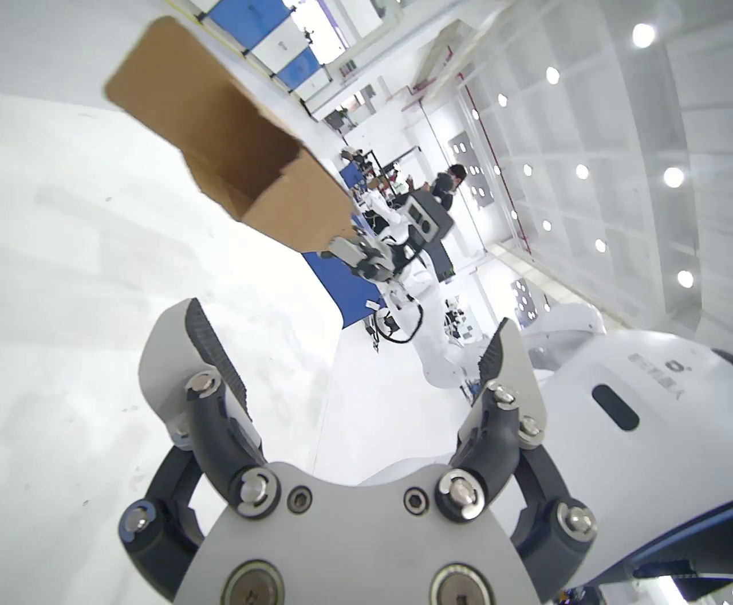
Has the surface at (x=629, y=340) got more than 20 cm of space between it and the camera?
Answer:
yes
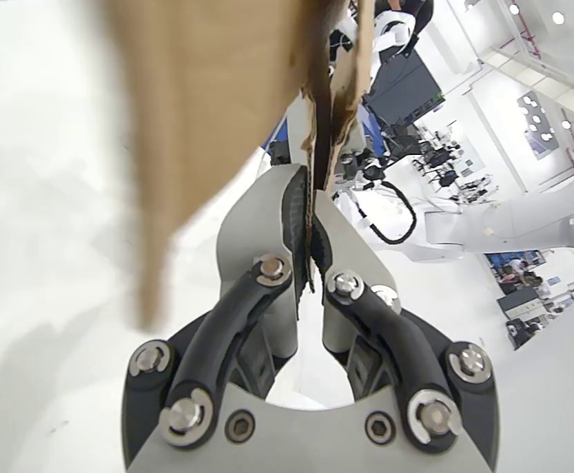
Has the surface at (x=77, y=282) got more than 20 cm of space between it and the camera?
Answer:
yes
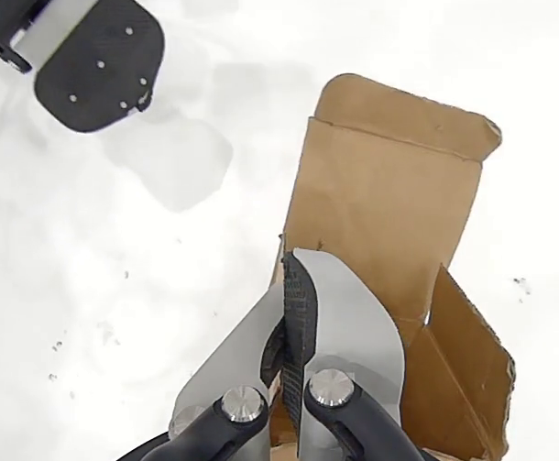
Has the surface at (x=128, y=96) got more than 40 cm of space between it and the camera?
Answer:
no
